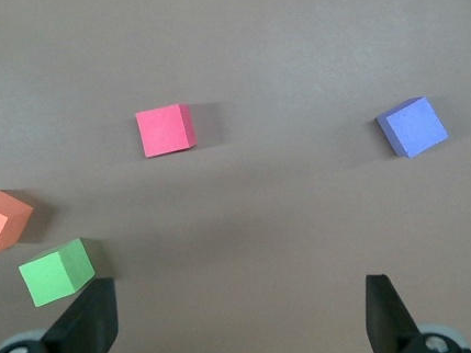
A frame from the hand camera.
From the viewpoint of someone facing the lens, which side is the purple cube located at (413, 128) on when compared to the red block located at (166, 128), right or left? left
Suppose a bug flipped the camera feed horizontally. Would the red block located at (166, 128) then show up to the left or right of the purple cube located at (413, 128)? right
